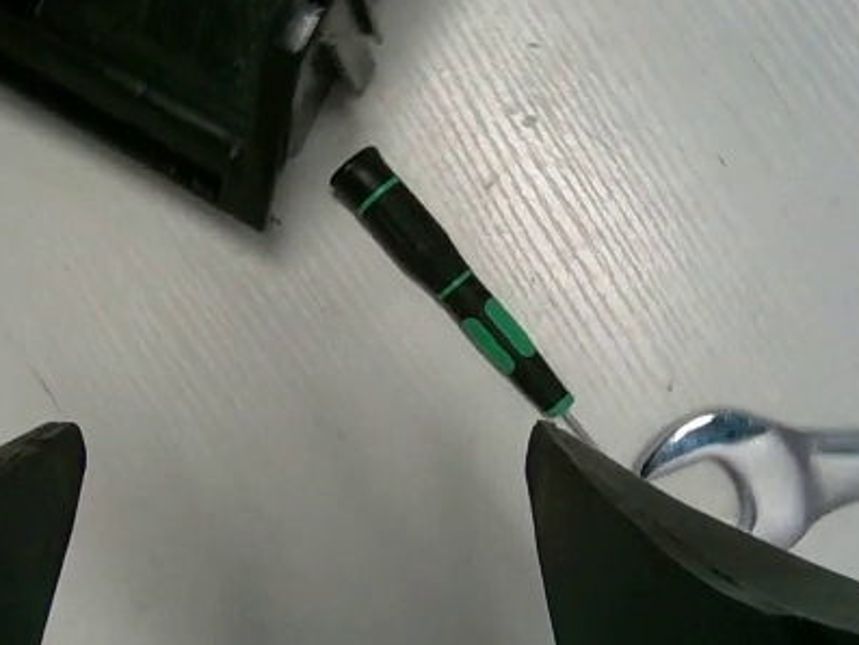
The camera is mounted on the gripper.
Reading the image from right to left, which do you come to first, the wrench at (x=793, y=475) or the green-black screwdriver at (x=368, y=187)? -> the wrench
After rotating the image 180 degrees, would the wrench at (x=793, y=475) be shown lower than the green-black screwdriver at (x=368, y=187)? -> no
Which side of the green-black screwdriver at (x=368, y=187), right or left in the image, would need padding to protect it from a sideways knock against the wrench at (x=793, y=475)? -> right
